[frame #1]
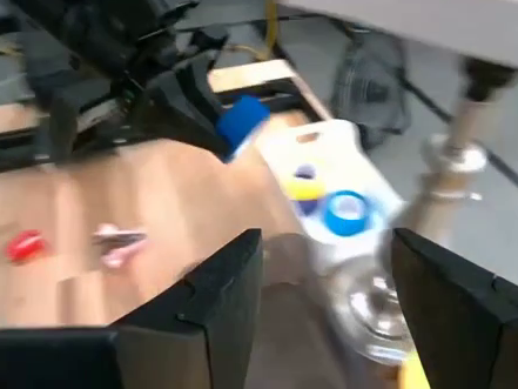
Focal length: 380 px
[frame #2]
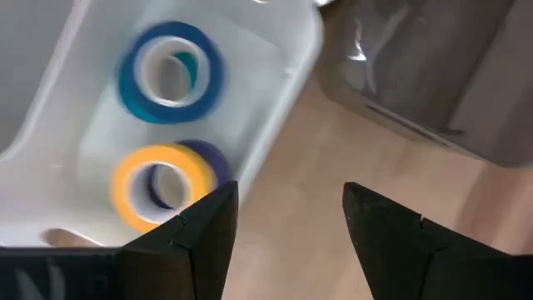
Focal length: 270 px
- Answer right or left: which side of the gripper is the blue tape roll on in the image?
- Left.
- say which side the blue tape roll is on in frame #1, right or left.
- Right.
